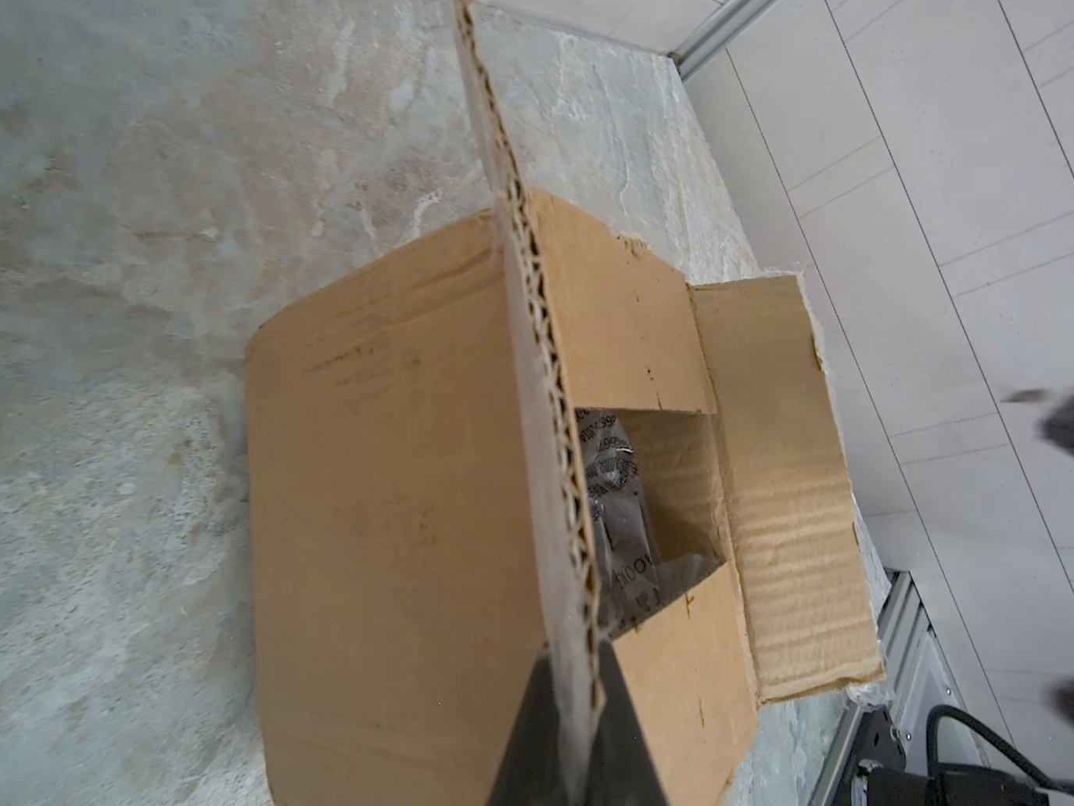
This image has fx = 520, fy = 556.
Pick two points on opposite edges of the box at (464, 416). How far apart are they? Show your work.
Actual size ≈ 24.7 cm
Opposite edges: (247, 424), (830, 404)
Apparent size = √((830 − 247)² + (424 − 404)²) = 583 px
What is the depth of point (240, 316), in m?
0.268
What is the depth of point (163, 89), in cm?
27.4
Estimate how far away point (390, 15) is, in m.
0.393
